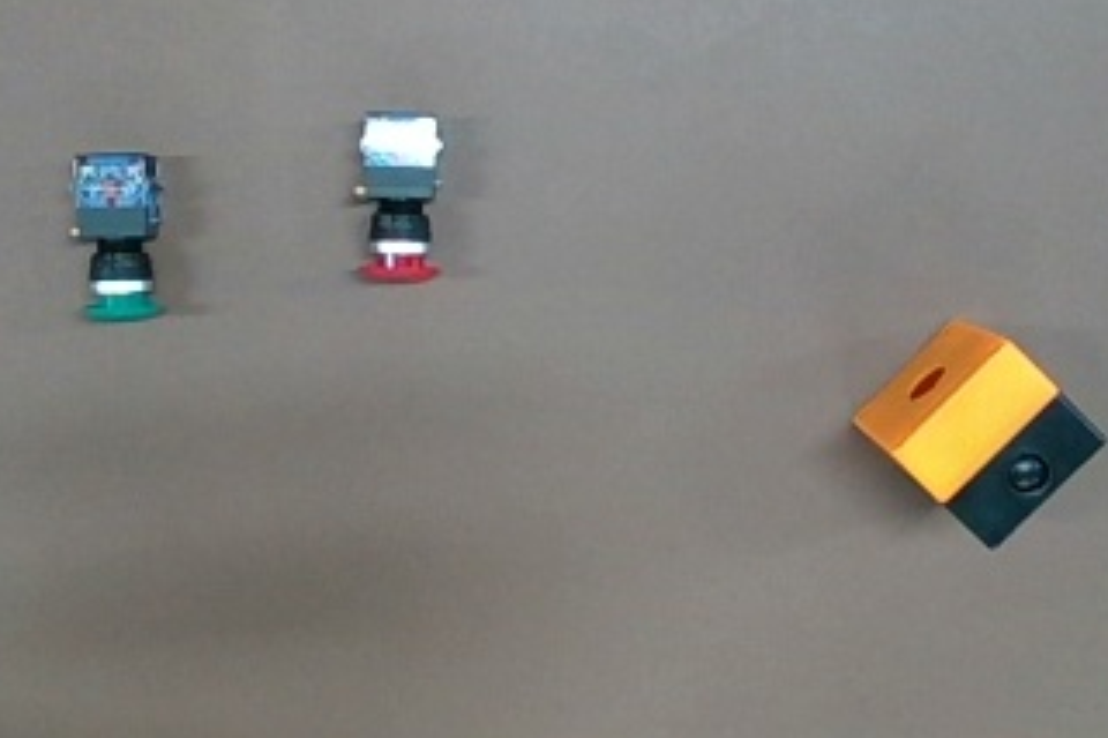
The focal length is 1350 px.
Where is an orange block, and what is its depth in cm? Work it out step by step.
Location: (967, 393)
Endpoints: (900, 462), (1015, 347)
Size in pixels = √((1015 − 900)² + (462 − 347)²) = 163 px
Actual size ≈ 7.1 cm
Depth = focal length × actual size ÷ size in pixels = 1350 × 7.1 ÷ 163 = 58.8 cm
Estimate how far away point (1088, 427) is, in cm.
58.7
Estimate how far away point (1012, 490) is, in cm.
58.9
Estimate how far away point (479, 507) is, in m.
0.672
